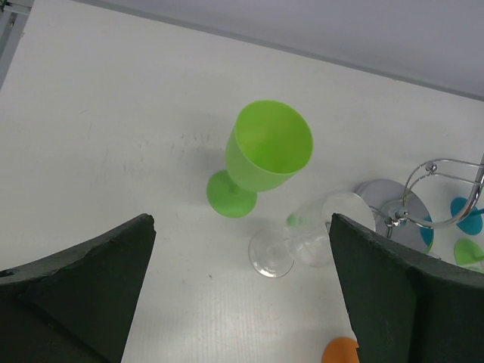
fingertips to the lime-green plastic cup: 215 millimetres
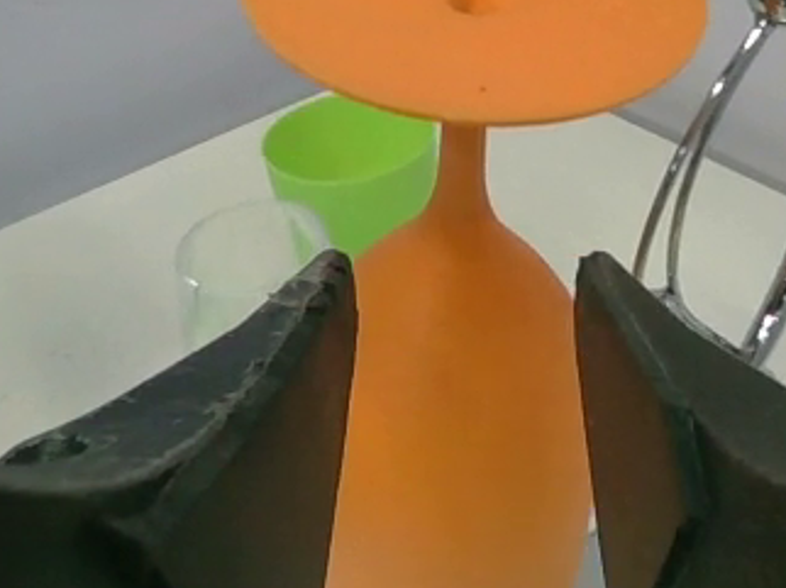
fingertips to the lime-green plastic cup: 355 millimetres
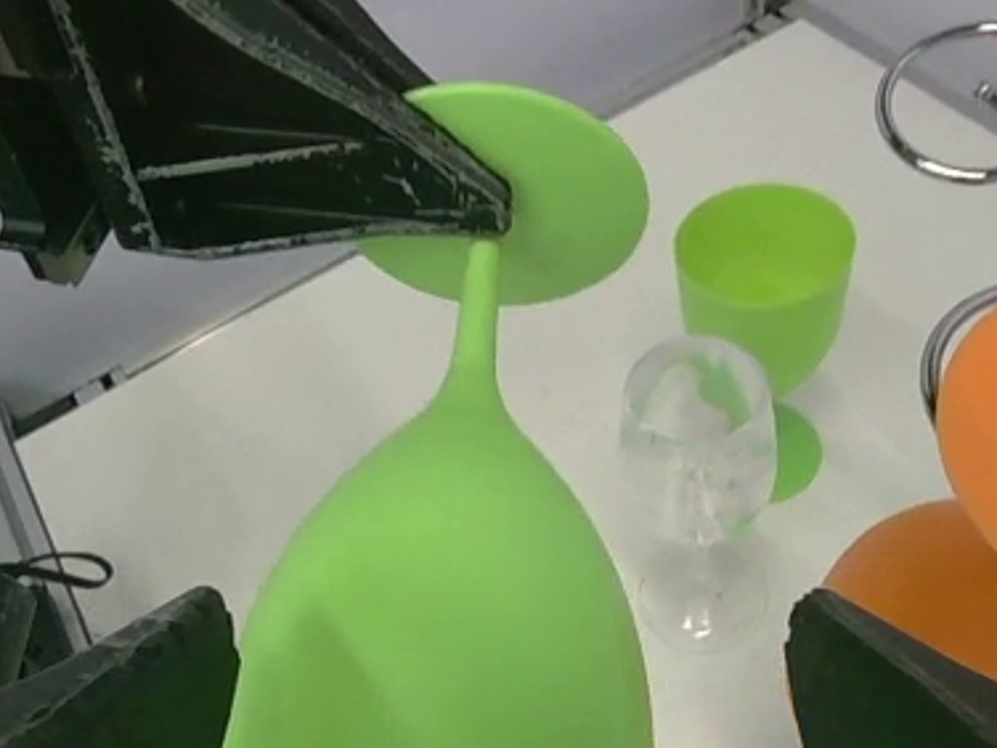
fingertips to the lime-green plastic cup: 421 millimetres
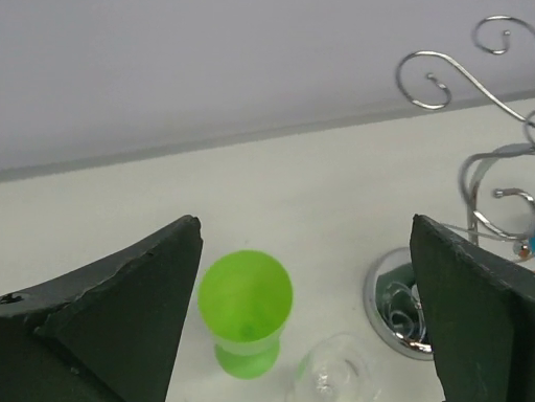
fingertips to the lime-green plastic cup: 305 millimetres
